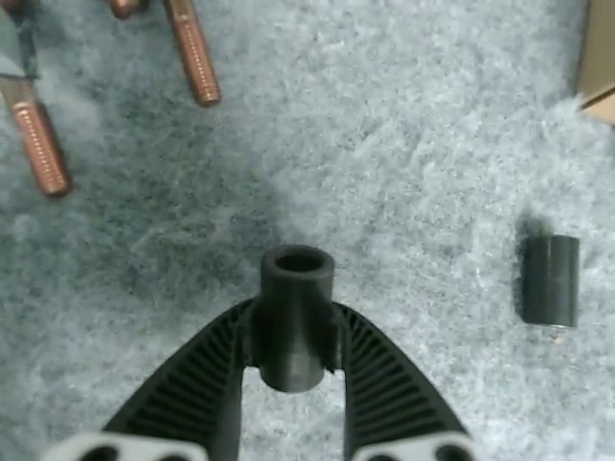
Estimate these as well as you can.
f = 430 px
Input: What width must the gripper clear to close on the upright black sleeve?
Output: I'd say 2.3 cm.
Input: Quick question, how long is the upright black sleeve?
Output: It measures roughly 3.8 cm.
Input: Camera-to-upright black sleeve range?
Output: The camera is 10.3 cm from the upright black sleeve.
